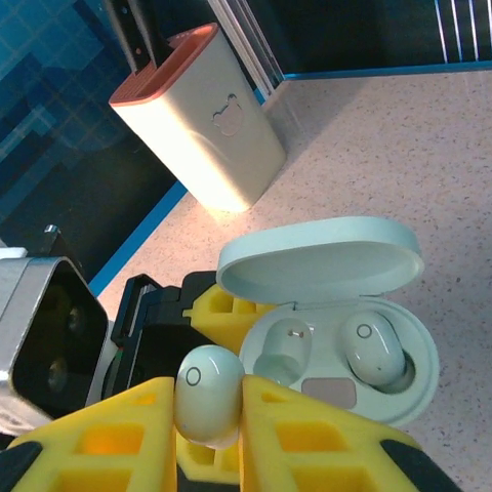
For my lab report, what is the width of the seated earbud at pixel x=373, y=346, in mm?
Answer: Roughly 16 millimetres.
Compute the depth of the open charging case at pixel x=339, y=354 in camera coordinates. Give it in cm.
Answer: Roughly 12.0 centimetres.
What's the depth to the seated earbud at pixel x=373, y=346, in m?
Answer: Roughly 0.111 metres.
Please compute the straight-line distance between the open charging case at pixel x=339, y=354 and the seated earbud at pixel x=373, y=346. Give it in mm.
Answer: Roughly 12 millimetres.
